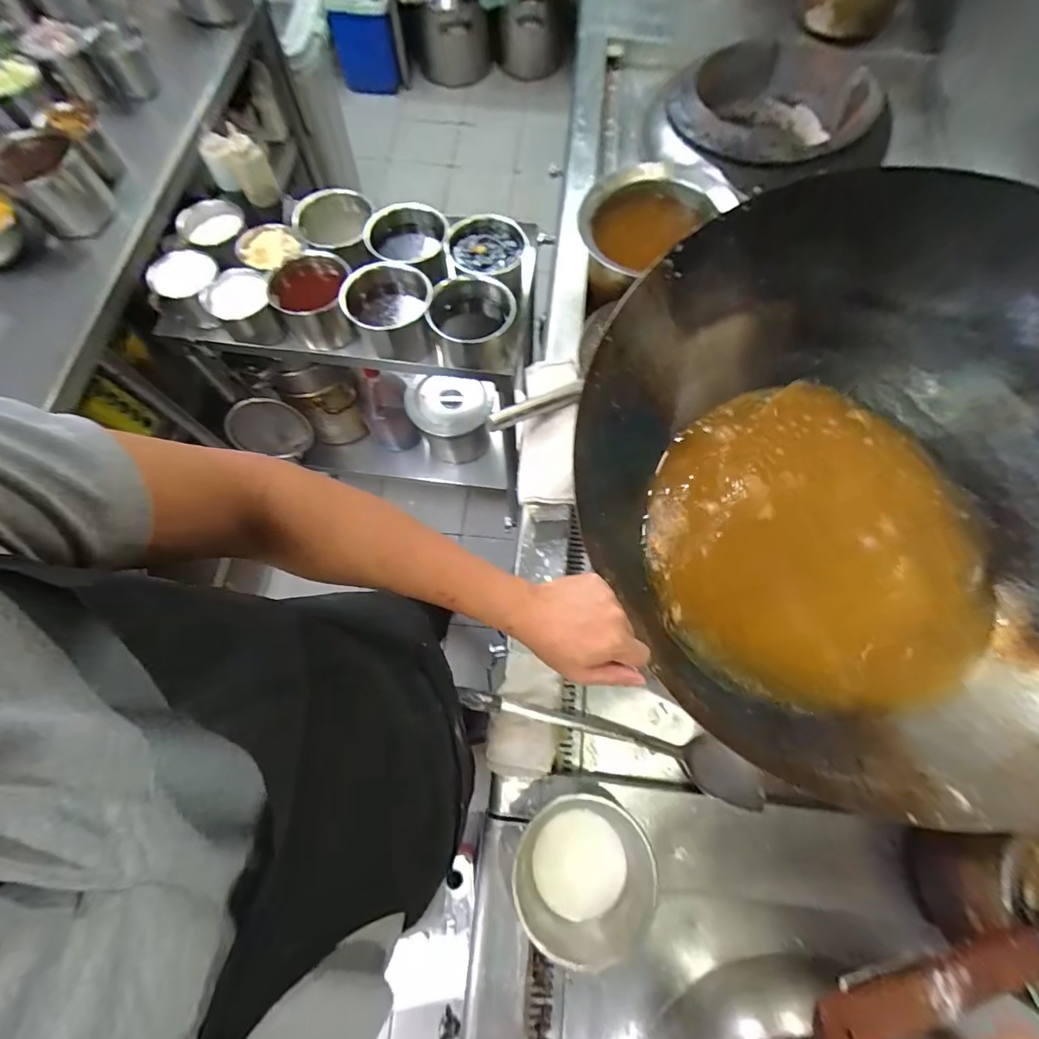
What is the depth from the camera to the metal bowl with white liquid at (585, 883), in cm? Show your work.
Edge pixels: (585, 793), (585, 973)
True size across the view ≈ 22.3 cm
Size in pixels = 973 − 793 = 180 px
Focal length ≈ 470 px
Distance = focal length × true size / size in pixels = 470 × 22.3 / 180 = 58.2 cm
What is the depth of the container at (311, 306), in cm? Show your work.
Edge pixels: (310, 250), (310, 349)
True size across the view ≈ 19.0 cm
Size in pixels = 349 − 250 = 99 px
Distance = focal length × true size / size in pixels = 470 × 19.0 / 99 = 90.2 cm
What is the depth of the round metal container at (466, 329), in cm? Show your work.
Edge pixels: (472, 275), (472, 370)
True size across the view ≈ 17.7 cm
Size in pixels = 370 − 275 = 95 px
Distance = focal length × true size / size in pixels = 470 × 17.7 / 95 = 87.6 cm
